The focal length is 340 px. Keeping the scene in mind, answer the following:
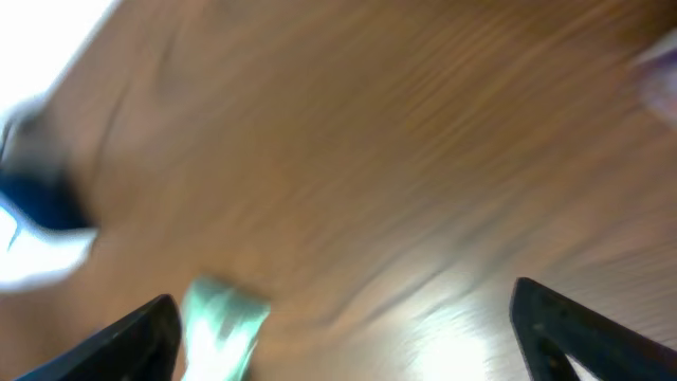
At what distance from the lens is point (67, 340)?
1.440 ft

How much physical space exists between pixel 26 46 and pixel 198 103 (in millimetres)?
164

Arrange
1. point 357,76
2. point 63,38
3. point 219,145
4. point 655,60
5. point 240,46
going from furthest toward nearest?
point 63,38
point 219,145
point 240,46
point 357,76
point 655,60

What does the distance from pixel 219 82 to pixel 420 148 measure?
0.17m

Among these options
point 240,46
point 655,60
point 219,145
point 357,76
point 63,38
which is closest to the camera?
point 655,60

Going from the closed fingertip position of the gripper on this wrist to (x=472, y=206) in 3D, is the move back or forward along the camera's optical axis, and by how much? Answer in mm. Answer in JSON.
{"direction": "forward", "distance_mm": 117}

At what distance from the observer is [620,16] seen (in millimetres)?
169

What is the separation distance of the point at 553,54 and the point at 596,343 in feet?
0.57

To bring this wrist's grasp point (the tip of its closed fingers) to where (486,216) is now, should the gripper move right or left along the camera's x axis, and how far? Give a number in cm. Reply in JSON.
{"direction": "right", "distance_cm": 9.2}

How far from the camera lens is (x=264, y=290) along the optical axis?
29.0 cm

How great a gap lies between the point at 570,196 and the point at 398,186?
98 millimetres

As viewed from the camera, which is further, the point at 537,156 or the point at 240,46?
the point at 240,46

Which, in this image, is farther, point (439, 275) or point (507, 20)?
point (439, 275)

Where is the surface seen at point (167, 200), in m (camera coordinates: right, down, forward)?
(-0.156, 0.011, 0.319)

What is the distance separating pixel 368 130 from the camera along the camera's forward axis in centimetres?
23.0

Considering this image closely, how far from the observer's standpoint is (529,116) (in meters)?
0.19

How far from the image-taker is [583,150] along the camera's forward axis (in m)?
0.18

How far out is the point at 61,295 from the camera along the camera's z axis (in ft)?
1.39

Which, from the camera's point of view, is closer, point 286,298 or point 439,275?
point 439,275

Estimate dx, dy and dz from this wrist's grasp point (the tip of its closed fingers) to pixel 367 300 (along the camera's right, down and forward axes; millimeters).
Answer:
(24, 47, 158)

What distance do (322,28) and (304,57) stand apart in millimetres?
23

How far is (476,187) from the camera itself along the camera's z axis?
0.21 metres

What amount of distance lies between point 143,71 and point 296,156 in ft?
0.55

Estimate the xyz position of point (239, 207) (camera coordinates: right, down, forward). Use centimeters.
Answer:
(-8.0, 1.6, 28.6)

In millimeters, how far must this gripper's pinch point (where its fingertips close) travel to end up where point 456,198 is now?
145

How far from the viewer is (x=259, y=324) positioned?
29.9 centimetres

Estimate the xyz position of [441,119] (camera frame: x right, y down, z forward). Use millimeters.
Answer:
(65, -43, 210)
